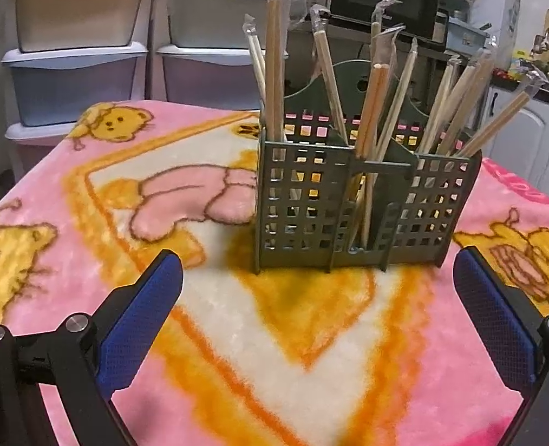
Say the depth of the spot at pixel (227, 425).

I'd estimate 15.4 cm.

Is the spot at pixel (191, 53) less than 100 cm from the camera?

Yep

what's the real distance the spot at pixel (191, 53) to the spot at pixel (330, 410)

Looks like 69.3 cm.

